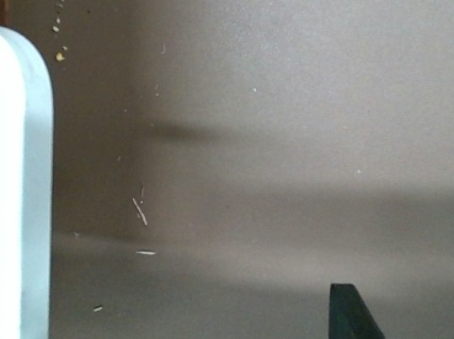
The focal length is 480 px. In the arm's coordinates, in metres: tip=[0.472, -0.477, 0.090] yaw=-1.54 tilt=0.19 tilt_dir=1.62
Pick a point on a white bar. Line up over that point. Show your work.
White bar: at (15, 65)
Spot straight below the gripper: (236, 210)
Error right in the image ≈ -0.024 m
Error up in the image ≈ 0.079 m
Image right, in the arm's axes = (cos(yaw), sin(yaw)) = (cos(-1.54), sin(-1.54)) = (0.031, -1.000)
Image up, in the arm's axes = (-sin(yaw), cos(yaw)) = (1.000, 0.031)
Move = error right × image right + error up × image up = -0.024 × (0.031, -1.000) + 0.079 × (1.000, 0.031) = (0.078, 0.026) m
Goal = tip + move = (0.472, -0.477) + (0.078, 0.026) = (0.550, -0.451) m
Length of the move = √(0.078² + 0.026²) = 0.082 m
Lined up before moving (within 0.02 m)? 0.082 ≥ 0.02, so no
